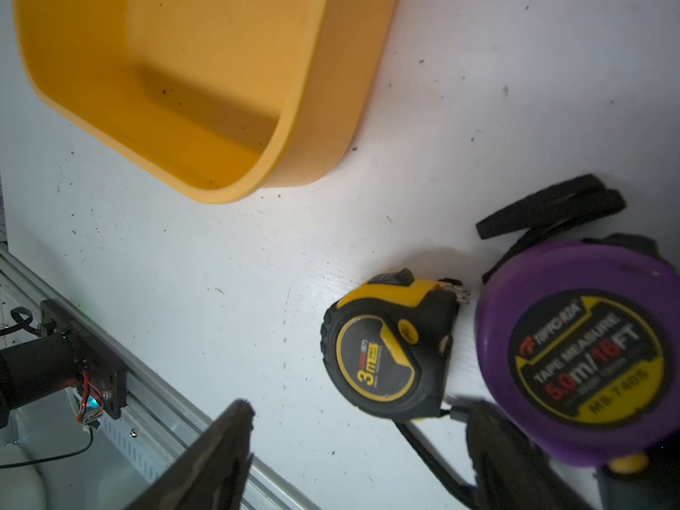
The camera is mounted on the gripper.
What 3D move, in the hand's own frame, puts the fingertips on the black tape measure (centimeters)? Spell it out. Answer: right by one centimetre, up by one centimetre, forward by three centimetres
